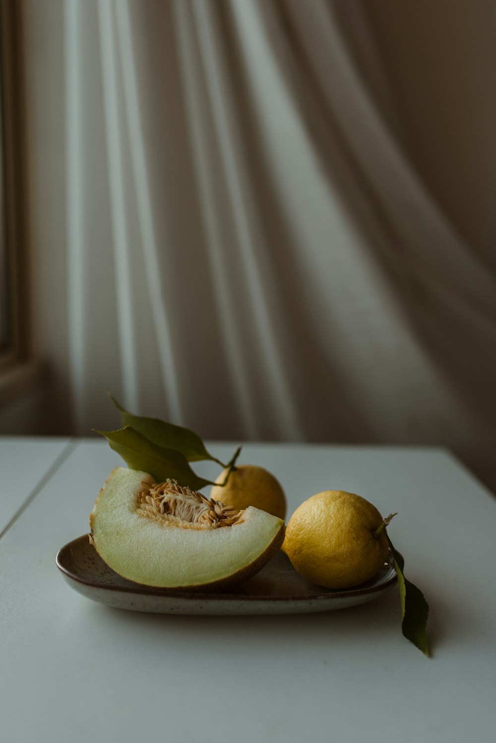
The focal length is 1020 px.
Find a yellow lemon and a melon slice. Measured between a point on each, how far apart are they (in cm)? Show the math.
Yellow lemon: pixel (336, 539), depth ≈ 75.8 cm
Melon slice: pixel (179, 534), depth ≈ 74.6 cm
Offset across the image ≈ 11.6 cm
Depth offset = 75.8 − 74.6 = 1.2 cm
Total distance = √(offset across the image² + depth offset²) = √(11.6² + 1.2²) = 11.7 cm
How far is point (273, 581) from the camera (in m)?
0.791
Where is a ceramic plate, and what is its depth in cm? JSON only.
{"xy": [237, 599], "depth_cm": 72.9}
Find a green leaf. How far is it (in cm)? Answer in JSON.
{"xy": [152, 457], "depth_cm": 81.4}
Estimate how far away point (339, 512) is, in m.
0.769
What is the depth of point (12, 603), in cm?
80.1
